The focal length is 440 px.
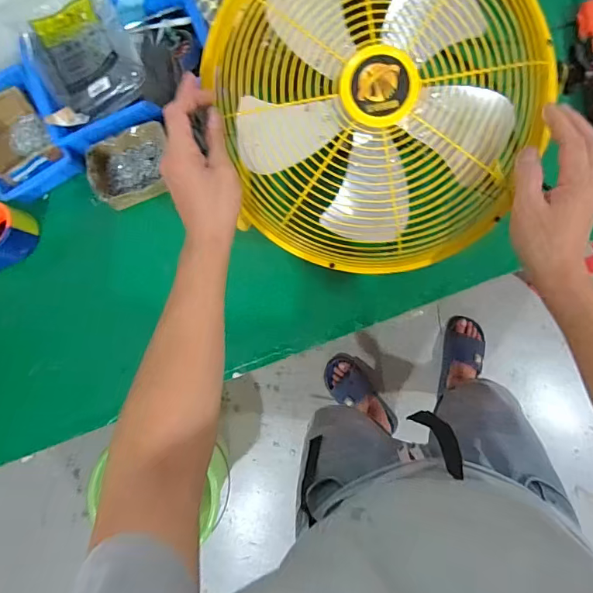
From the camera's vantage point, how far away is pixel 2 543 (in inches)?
46.54

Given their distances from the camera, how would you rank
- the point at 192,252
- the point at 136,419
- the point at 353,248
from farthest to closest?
the point at 353,248, the point at 192,252, the point at 136,419

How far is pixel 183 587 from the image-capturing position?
0.309 m

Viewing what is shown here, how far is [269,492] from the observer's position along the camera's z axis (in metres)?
1.396

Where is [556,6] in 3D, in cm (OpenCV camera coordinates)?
(42.6, -47.7, 69.4)

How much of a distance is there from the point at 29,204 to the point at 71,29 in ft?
0.955

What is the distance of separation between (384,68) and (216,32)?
7.58 inches

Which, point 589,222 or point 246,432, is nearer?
point 589,222

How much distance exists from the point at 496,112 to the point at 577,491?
1266mm

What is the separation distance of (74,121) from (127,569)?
661 mm

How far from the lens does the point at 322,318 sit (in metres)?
0.750

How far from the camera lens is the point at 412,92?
0.444 m

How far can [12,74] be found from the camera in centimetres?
70.1

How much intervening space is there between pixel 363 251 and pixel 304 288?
0.253m

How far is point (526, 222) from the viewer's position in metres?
0.405

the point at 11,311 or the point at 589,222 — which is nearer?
the point at 589,222

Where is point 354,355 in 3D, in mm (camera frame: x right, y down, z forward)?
(186, 182, 1422)

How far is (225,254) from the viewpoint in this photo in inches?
17.45

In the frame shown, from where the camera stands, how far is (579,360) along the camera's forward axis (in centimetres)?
40.7

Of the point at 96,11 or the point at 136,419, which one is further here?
the point at 96,11

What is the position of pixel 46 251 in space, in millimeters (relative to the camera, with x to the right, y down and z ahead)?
(-439, -82, 787)

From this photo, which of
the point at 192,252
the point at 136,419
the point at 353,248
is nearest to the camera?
the point at 136,419

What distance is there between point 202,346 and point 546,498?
46.1 centimetres
